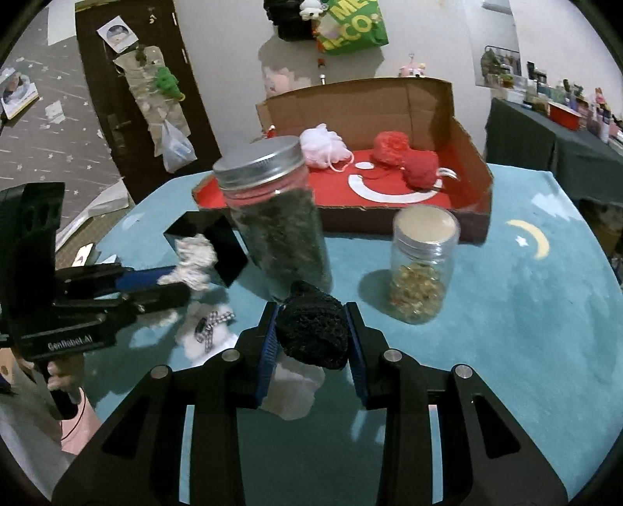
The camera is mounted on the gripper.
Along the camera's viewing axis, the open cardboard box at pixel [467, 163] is 0.230 m out.
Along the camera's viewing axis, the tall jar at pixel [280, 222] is 0.141 m out.
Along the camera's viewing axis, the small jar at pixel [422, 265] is 0.126 m out.
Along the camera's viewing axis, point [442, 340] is 0.144 m out.
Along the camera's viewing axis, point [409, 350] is 0.147 m out.
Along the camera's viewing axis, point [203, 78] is 1.271 m out.
